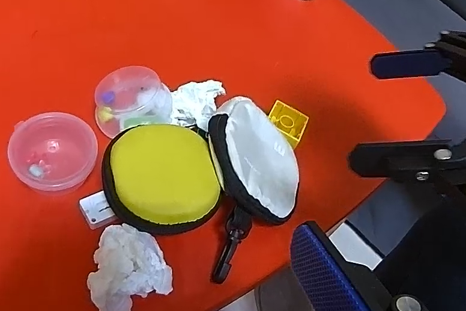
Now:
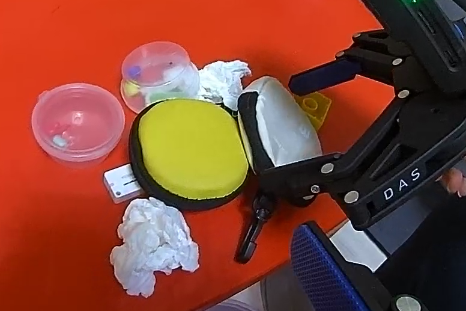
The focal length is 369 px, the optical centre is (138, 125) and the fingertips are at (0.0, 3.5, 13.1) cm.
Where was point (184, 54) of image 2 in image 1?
[155, 77]
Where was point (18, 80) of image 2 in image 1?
out of view
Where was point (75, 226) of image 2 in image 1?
[52, 252]
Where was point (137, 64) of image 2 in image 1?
[111, 89]
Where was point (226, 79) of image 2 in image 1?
[199, 100]
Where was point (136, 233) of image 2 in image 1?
[110, 259]
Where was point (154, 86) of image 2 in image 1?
[128, 111]
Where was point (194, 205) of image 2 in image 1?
[166, 230]
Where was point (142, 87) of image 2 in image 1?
[115, 113]
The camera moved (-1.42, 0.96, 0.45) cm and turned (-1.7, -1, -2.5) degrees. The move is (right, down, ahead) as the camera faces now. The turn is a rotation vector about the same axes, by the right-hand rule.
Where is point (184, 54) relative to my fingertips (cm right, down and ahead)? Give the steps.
In image 1: (155, 77)
Lens distortion: small
With the camera's turn undone = (155, 77) rotated by (1.7, 1, 2.5) degrees = (164, 67)
Parallax in x = 164 − 184 = -20 px
Pixels from centre = 164 − 138 = 26 px
Depth = (focal length × move right − pixels from centre × move ahead) ÷ parallax = (369 × (-1.42) − 26 × 0.45) ÷ (-20) = (-523.98 − 11.7) ÷ (-20) = -535.68 ÷ (-20) = 26.8 cm
Right of the camera = (x − centre x) × depth ÷ focal length = (184 − 138) × 26.8 ÷ 369 = 3.3 cm
Down from the camera = (y − centre y) × depth ÷ focal length = (54 − 125) × 26.8 ÷ 369 = -5.2 cm
Offset = (right, down, depth) − fingertips = (3.3, -5.2, 26.8) − (0.0, 3.5, 13.1) = (3.3, -8.7, 13.7) cm
Between the fingers? no
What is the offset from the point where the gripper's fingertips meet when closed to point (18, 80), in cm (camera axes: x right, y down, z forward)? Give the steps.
In image 1: out of view, so can't triangulate
Depth by eye ≈ 28.2 cm
Right of the camera ≈ -9.6 cm
Down from the camera ≈ -3.6 cm
Offset = (right, down, depth) − fingertips = (-9.6, -3.6, 28.2) − (0.0, 3.5, 13.1) = (-9.6, -7.1, 15.1) cm
Between the fingers? no
